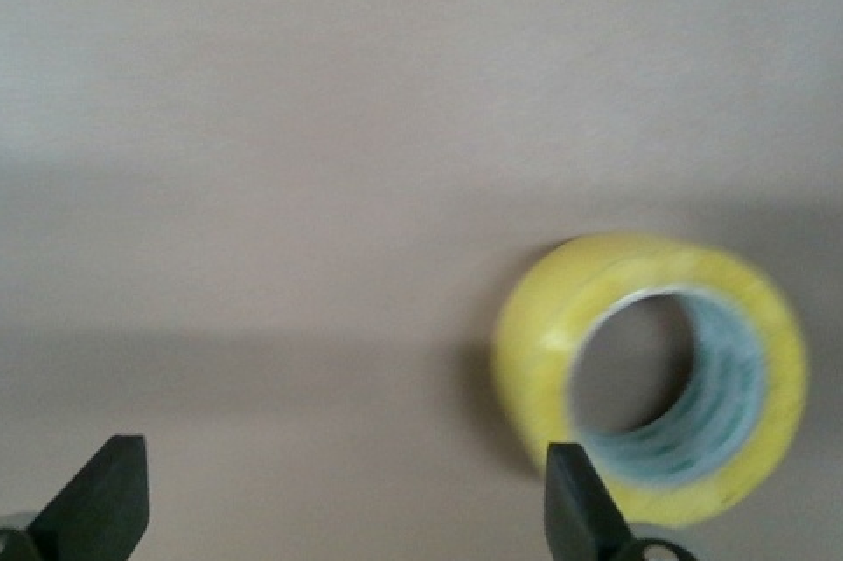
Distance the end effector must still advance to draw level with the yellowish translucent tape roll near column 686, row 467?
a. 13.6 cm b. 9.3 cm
b
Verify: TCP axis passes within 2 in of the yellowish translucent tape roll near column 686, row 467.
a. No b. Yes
a
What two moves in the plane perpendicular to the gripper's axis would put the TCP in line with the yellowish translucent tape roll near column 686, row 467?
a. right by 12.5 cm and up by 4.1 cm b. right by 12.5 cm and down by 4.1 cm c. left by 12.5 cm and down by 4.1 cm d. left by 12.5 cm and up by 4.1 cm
b
